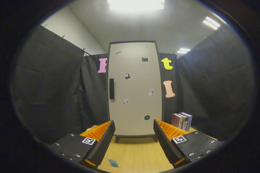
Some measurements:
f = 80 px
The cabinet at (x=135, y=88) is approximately 33.9 centimeters in width.
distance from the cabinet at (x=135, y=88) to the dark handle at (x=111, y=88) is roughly 14.9 centimeters
